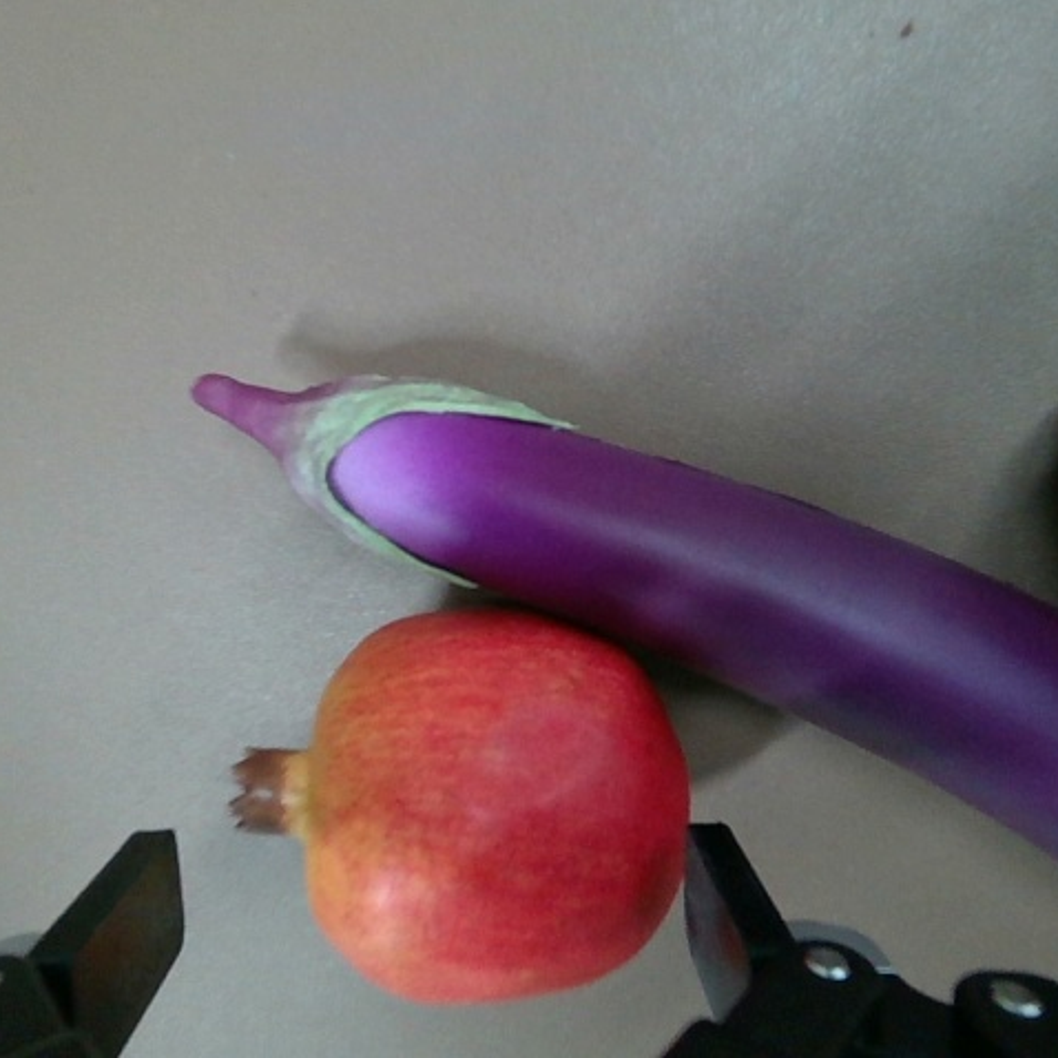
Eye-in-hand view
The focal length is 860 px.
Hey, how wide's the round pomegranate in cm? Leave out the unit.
7.2
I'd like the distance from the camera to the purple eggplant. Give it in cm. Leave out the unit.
14.5
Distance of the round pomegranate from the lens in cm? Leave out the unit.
13.6
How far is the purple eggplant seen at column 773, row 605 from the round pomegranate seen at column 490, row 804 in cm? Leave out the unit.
5.8
